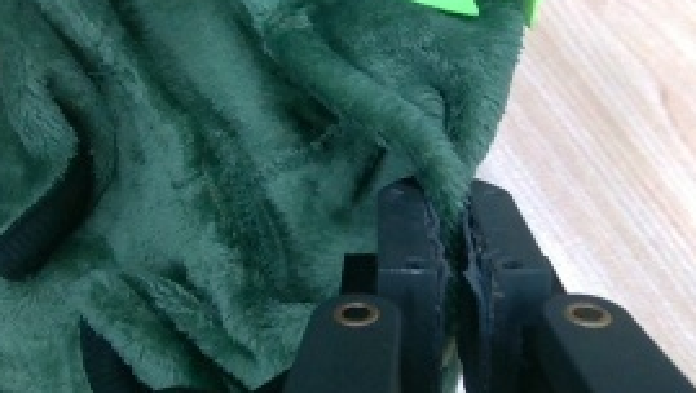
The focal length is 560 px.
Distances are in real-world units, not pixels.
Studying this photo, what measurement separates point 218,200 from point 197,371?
0.117 feet

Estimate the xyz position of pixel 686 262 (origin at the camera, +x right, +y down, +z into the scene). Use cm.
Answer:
(11.6, 2.3, 18.4)

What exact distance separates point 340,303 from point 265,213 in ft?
0.184

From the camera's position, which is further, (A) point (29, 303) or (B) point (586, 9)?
(B) point (586, 9)

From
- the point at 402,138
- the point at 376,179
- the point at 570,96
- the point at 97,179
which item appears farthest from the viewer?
the point at 570,96

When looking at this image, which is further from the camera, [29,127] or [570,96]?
[570,96]

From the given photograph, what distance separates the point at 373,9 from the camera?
0.353ft

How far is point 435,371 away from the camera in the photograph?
0.080m

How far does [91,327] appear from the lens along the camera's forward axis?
0.392 ft

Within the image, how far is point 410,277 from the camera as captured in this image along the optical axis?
0.078 m

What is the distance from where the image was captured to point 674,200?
190mm

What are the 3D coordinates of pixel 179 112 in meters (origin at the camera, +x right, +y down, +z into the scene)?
(-0.038, -0.019, 0.130)

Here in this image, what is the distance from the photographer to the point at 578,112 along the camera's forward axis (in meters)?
0.200

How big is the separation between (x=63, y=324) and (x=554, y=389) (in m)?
0.105

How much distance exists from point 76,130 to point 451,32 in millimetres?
88

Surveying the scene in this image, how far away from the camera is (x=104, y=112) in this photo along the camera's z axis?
0.445 ft

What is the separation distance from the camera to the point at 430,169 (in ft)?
0.312

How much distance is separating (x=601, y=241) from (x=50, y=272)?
164 mm

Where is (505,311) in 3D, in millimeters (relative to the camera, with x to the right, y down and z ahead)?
(22, 16, 75)

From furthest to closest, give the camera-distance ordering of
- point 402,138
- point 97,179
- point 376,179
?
point 97,179
point 376,179
point 402,138

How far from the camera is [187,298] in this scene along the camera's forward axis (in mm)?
123

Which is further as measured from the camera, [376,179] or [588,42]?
[588,42]

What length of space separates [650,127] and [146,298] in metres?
0.177
